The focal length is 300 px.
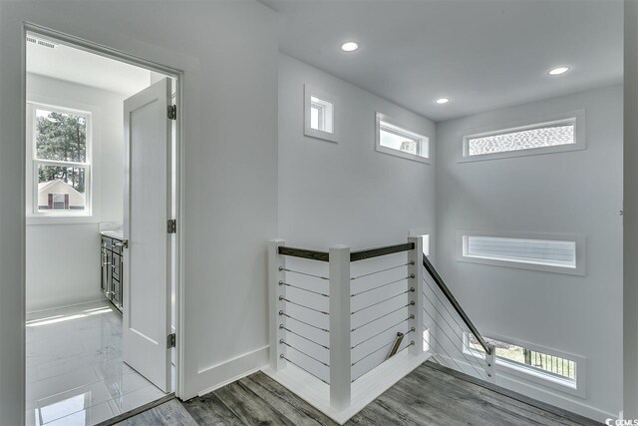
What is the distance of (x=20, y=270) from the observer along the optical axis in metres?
1.40

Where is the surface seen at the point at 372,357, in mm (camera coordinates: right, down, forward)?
(714, 1936, 4023)

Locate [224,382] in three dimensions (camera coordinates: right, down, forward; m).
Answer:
(-0.67, 1.20, 2.13)

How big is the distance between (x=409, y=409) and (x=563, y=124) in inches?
177

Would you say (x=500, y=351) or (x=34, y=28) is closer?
(x=34, y=28)

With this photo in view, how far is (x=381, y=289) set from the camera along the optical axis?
4.29m

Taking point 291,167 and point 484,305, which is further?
point 484,305

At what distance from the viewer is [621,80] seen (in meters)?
3.65

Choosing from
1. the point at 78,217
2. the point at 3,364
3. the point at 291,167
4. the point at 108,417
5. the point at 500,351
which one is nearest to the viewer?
the point at 3,364

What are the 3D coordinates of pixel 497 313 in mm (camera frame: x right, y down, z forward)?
(2815, 1584, 4727)

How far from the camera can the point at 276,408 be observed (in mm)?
1911

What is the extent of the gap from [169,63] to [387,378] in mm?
2649

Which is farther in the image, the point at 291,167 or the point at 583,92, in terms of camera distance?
the point at 583,92

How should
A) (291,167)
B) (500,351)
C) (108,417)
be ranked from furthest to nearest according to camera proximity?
(500,351), (291,167), (108,417)

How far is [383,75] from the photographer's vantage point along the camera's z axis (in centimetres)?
360

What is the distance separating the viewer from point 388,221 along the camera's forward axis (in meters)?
4.45

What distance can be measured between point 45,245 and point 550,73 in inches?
253

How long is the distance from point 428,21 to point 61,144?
178 inches

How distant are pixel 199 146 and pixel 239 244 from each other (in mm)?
754

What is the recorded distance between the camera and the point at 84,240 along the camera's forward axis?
3996 mm

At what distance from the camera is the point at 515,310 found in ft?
15.0

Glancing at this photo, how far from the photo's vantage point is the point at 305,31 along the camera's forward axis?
2.70m

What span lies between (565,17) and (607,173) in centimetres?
247
